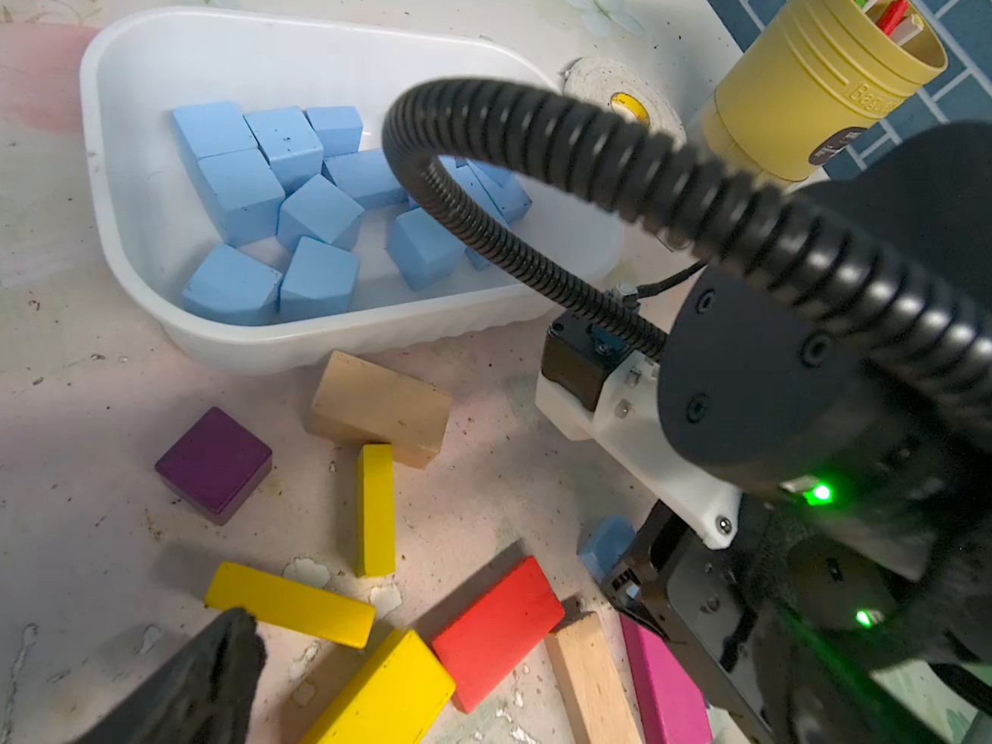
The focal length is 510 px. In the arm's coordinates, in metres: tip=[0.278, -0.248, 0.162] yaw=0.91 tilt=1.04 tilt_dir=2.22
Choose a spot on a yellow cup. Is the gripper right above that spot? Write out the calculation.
Yellow cup: at (824, 75)
Going straight down, the gripper lands at: (372, 623)
Offset right in the image ≈ 0.259 m
Offset up in the image ≈ 0.318 m
Image right, in the arm's axes = (cos(yaw), sin(yaw)) = (cos(0.91), sin(0.91)) = (0.614, 0.790)
Image up, in the arm's axes = (-sin(yaw), cos(yaw)) = (-0.790, 0.614)
Move = offset right × image right + offset up × image up = 0.259 × (0.614, 0.790) + 0.318 × (-0.790, 0.614) = (-0.092, 0.400) m
New position = tip + move = (0.278, -0.248) + (-0.092, 0.400) = (0.186, 0.152) m
Length of the move = √((-0.092)² + 0.400²) = 0.410 m
Lined up (within 0.02 m)? 0.410 ≥ 0.02, so no
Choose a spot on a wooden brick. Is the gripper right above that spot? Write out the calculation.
Wooden brick: at (371, 405)
Going straight down, the gripper lands at: (372, 623)
Offset right in the image ≈ -0.012 m
Offset up in the image ≈ 0.078 m
Image right, in the arm's axes = (cos(yaw), sin(yaw)) = (cos(0.91), sin(0.91)) = (0.614, 0.790)
Image up, in the arm's axes = (-sin(yaw), cos(yaw)) = (-0.790, 0.614)
Move = offset right × image right + offset up × image up = -0.012 × (0.614, 0.790) + 0.078 × (-0.790, 0.614) = (-0.069, 0.038) m
New position = tip + move = (0.278, -0.248) + (-0.069, 0.038) = (0.209, -0.210) m
Length of the move = √((-0.069)² + 0.038²) = 0.079 m
Lined up (within 0.02 m)? 0.079 ≥ 0.02, so no
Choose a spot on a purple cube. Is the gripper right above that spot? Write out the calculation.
Purple cube: at (215, 465)
Going straight down, the gripper lands at: (372, 623)
Offset right in the image ≈ -0.066 m
Offset up in the image ≈ 0.049 m
Image right, in the arm's axes = (cos(yaw), sin(yaw)) = (cos(0.91), sin(0.91)) = (0.614, 0.790)
Image up, in the arm's axes = (-sin(yaw), cos(yaw)) = (-0.790, 0.614)
Move = offset right × image right + offset up × image up = -0.066 × (0.614, 0.790) + 0.049 × (-0.790, 0.614) = (-0.079, -0.022) m
New position = tip + move = (0.278, -0.248) + (-0.079, -0.022) = (0.199, -0.270) m
Length of the move = √((-0.079)² + (-0.022)²) = 0.082 m
Lined up (within 0.02 m)? 0.082 ≥ 0.02, so no
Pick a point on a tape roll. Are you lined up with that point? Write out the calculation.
Tape roll: at (603, 81)
Going straight down, the gripper lands at: (372, 623)
Offset right in the image ≈ 0.158 m
Offset up in the image ≈ 0.399 m
Image right, in the arm's axes = (cos(yaw), sin(yaw)) = (cos(0.91), sin(0.91)) = (0.614, 0.790)
Image up, in the arm's axes = (-sin(yaw), cos(yaw)) = (-0.790, 0.614)
Move = offset right × image right + offset up × image up = 0.158 × (0.614, 0.790) + 0.399 × (-0.790, 0.614) = (-0.218, 0.370) m
New position = tip + move = (0.278, -0.248) + (-0.218, 0.370) = (0.060, 0.122) m
Length of the move = √((-0.218)² + 0.370²) = 0.429 m
Lined up (within 0.02 m)? 0.429 ≥ 0.02, so no
